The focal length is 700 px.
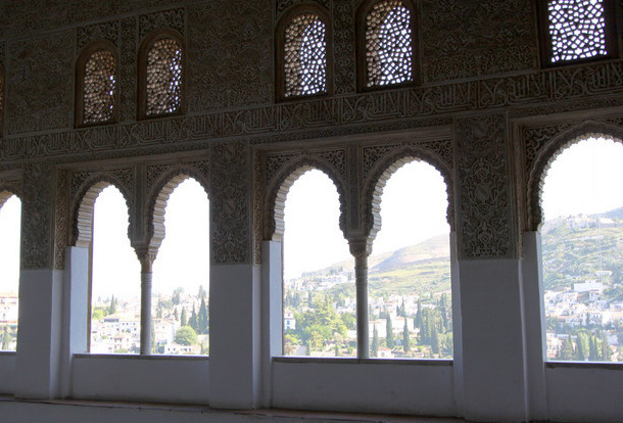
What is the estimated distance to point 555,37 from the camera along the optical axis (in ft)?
18.4

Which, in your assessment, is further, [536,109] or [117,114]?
[117,114]

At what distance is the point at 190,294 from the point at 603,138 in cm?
410

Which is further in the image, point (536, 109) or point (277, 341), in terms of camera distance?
point (277, 341)

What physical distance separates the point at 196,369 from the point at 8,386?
7.57ft

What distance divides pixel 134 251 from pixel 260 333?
1680 mm

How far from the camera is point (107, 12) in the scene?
740 cm

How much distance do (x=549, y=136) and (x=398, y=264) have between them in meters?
1.70

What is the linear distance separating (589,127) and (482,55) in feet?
3.36

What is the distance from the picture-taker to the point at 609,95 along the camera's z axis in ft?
17.5

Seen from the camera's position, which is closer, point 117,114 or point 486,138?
point 486,138

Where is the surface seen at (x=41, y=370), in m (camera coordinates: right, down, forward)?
(-2.77, 1.63, 7.24)

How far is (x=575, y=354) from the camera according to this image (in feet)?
18.2

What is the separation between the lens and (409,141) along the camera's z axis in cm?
617

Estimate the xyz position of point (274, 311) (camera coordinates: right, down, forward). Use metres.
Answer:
(-0.35, 0.93, 6.56)

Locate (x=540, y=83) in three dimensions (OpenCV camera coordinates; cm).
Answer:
(181, -101, 554)

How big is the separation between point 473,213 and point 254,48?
102 inches

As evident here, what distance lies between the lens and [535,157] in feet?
18.7

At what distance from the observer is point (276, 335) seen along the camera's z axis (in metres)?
6.56

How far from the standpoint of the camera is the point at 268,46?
659 centimetres

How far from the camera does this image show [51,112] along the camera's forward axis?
7518mm
